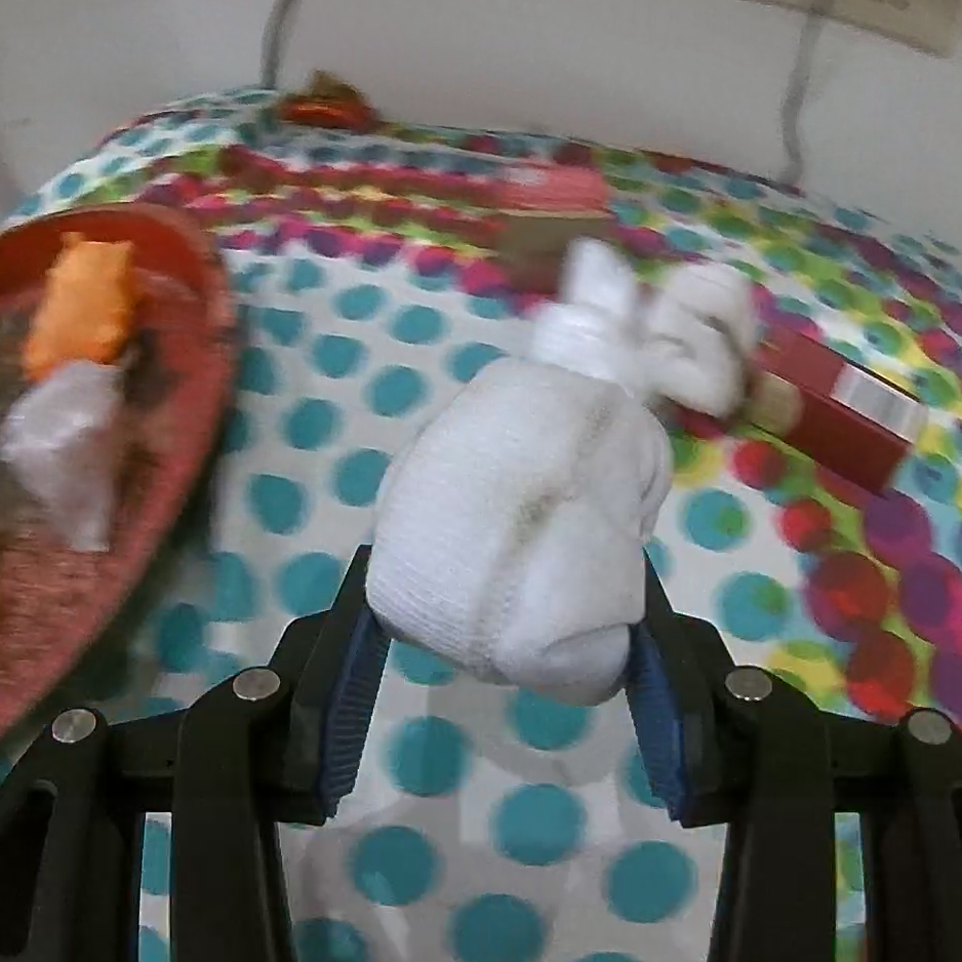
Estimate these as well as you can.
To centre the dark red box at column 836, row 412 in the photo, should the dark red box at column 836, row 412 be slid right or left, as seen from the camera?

left

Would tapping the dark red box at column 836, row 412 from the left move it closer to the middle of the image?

no

